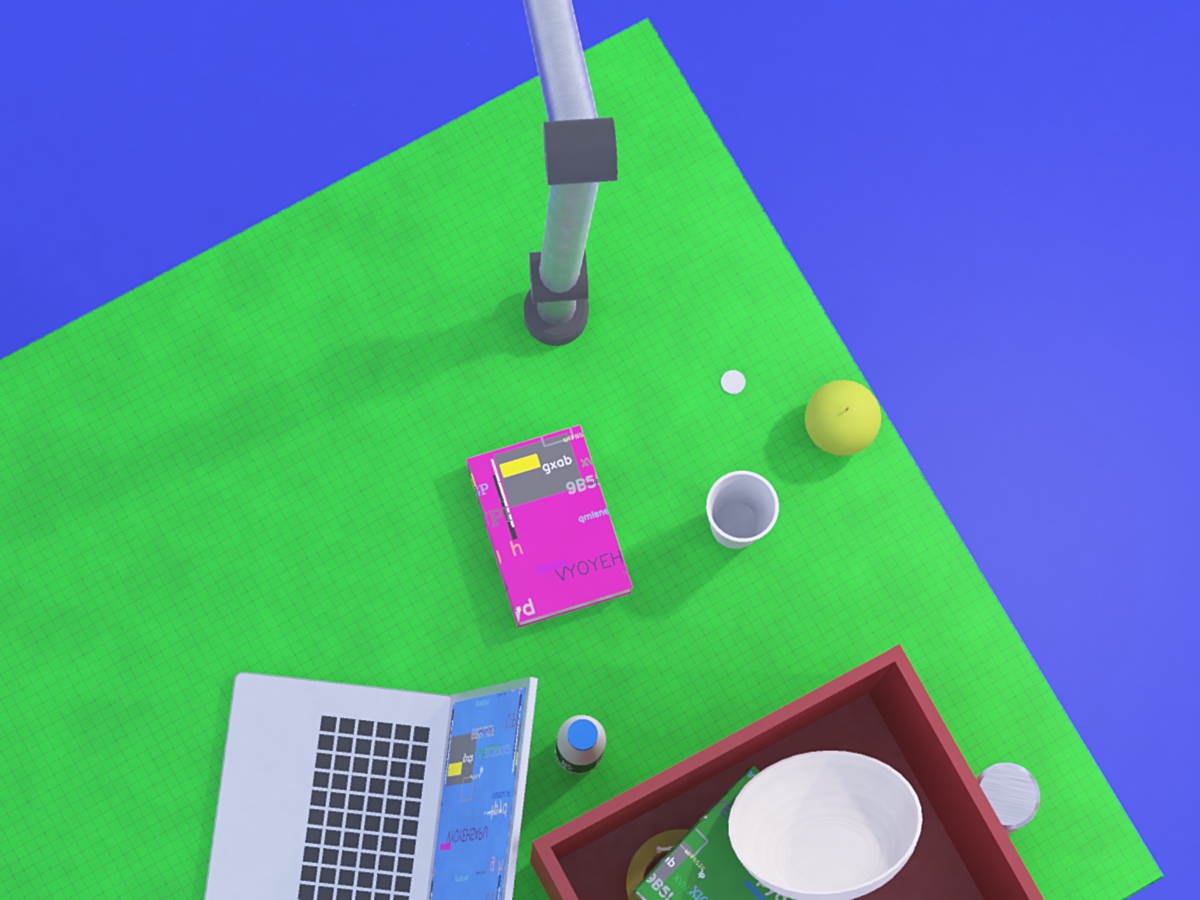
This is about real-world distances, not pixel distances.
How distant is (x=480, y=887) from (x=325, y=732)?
0.26 metres

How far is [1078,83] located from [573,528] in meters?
1.47

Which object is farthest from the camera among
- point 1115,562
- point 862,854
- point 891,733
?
point 1115,562

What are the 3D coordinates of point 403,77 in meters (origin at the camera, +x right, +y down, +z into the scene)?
(-0.273, -0.517, 4.280)

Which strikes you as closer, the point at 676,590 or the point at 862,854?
the point at 862,854

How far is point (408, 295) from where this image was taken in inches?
127.75

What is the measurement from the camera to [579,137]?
2.46 m

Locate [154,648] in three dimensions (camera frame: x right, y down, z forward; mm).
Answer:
(-456, 203, 3154)

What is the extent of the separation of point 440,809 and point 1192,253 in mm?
1643

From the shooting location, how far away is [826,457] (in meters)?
3.22

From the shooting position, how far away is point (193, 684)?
10.327ft

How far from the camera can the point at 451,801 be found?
308.3cm

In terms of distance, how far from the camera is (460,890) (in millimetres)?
3016

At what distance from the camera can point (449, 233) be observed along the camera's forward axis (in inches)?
128.39

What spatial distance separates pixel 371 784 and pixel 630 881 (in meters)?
0.29

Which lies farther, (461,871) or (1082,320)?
(1082,320)

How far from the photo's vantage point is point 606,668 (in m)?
3.17
